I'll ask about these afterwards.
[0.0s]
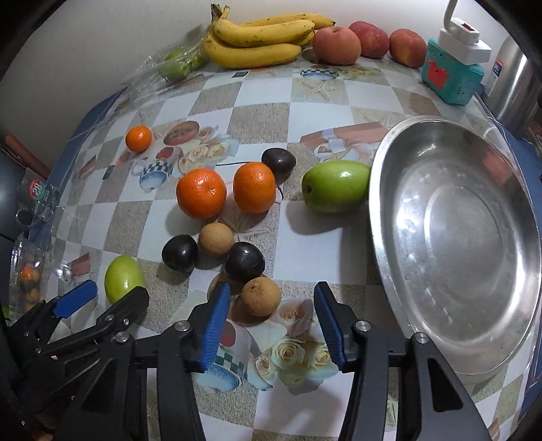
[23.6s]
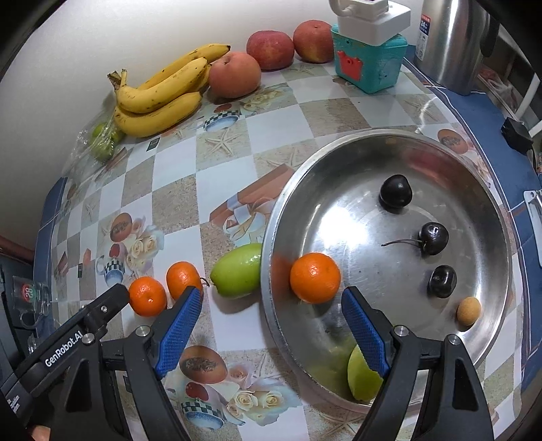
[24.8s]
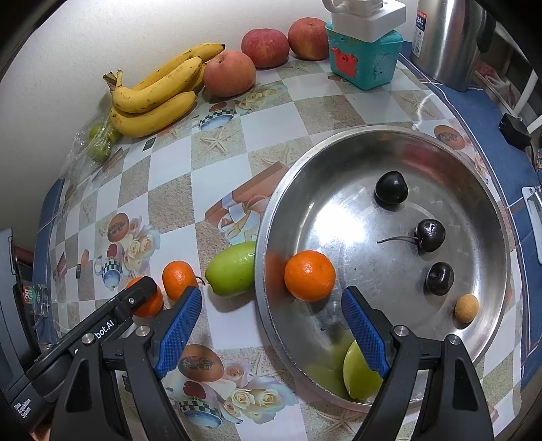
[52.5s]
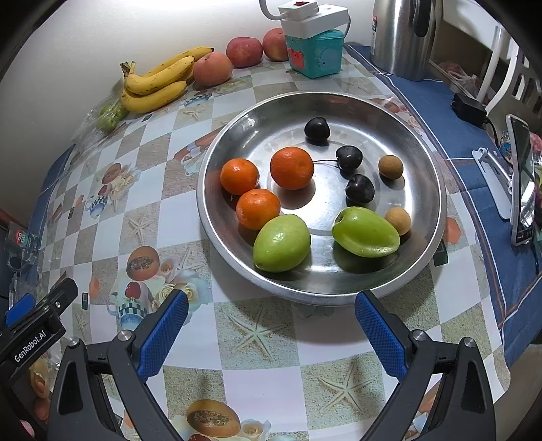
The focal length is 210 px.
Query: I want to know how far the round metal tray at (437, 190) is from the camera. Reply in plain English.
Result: It's 140 mm away.
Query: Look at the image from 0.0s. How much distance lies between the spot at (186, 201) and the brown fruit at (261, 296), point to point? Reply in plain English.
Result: Best guess: 85 mm.
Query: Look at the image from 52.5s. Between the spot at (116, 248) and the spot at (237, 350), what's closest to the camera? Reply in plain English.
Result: Going with the spot at (237, 350).
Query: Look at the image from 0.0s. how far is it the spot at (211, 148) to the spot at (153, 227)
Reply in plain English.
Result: Around 99 mm.
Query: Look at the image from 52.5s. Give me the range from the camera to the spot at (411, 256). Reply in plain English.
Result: Approximately 135 mm.
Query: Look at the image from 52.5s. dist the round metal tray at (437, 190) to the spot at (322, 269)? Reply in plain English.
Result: Roughly 131 mm in a straight line.
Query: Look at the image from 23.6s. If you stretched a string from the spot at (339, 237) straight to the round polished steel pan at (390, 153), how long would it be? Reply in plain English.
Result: About 93 mm.
